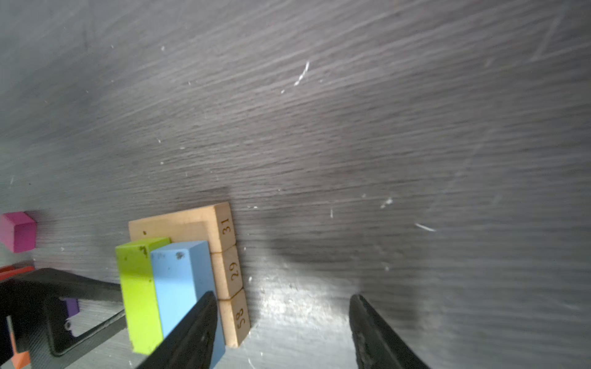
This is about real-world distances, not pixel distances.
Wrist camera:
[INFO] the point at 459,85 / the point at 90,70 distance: 0.260 meters
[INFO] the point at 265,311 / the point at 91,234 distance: 0.183 meters
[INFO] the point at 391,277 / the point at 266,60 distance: 0.125 meters
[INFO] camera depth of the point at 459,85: 0.085 meters
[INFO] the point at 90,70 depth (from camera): 0.176 meters
